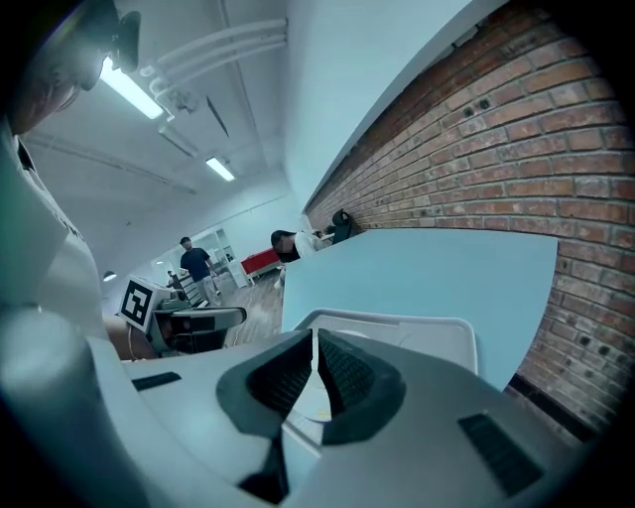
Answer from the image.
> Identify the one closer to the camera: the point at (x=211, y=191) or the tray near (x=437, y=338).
tray near (x=437, y=338)
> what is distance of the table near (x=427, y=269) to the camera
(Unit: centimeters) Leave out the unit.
37.7
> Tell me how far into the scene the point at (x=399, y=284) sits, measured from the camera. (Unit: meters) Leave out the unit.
0.373
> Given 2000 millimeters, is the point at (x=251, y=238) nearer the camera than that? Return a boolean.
False
